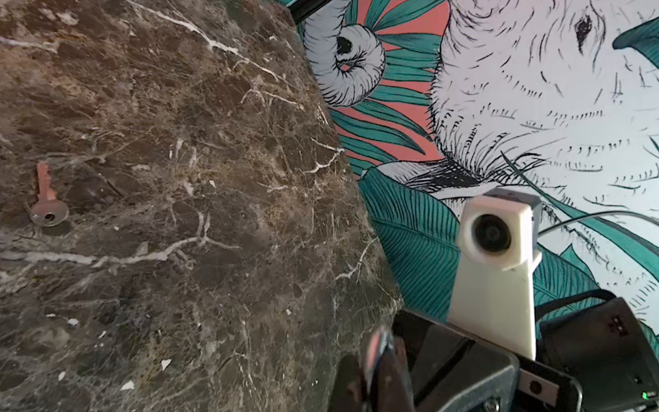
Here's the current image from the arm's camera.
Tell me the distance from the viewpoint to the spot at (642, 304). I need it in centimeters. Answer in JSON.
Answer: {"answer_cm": 57.9}
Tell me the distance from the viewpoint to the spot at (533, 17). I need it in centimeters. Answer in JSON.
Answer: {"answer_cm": 58.5}
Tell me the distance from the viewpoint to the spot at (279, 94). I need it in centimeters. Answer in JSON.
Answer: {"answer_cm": 57.6}
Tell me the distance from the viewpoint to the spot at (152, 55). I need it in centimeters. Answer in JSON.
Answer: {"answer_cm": 38.7}
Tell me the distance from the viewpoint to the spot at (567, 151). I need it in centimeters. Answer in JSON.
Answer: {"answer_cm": 59.3}
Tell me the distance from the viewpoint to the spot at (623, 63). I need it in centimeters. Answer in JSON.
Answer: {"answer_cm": 53.2}
